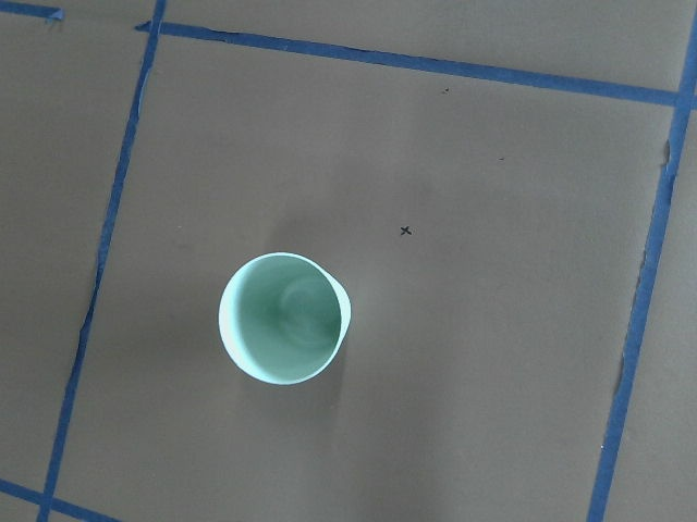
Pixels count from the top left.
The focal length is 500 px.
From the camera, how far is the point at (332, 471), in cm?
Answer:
Close to 36.7 centimetres.
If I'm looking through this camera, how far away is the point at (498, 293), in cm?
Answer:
Estimated at 35.4 centimetres.
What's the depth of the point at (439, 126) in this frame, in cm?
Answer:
It's roughly 36.7 centimetres from the lens.
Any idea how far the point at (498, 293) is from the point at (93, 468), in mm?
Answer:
About 343 millimetres apart.
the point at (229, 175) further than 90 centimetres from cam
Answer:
no
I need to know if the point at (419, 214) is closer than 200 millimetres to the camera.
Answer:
no
